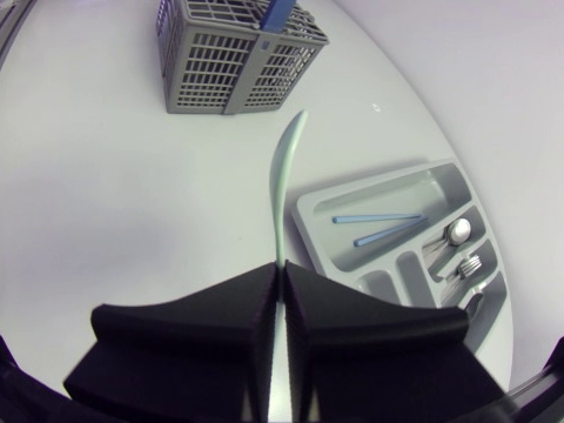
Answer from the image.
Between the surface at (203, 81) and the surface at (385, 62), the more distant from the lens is the surface at (385, 62).
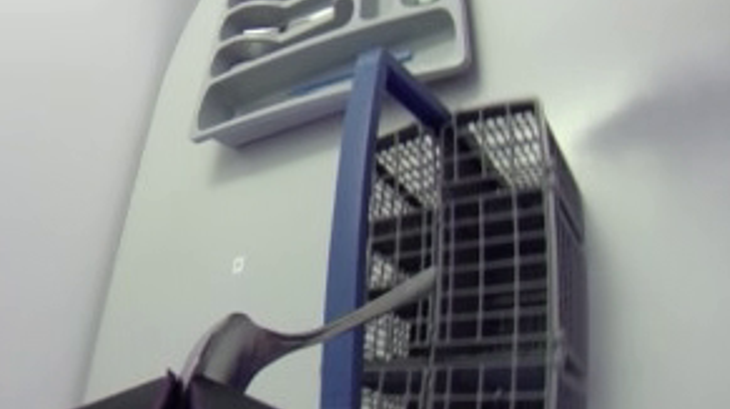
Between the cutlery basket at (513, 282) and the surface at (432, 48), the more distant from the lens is the surface at (432, 48).
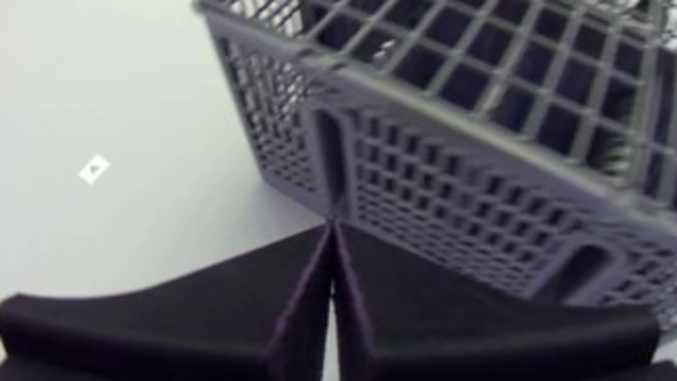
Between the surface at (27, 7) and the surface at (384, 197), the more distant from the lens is the surface at (27, 7).
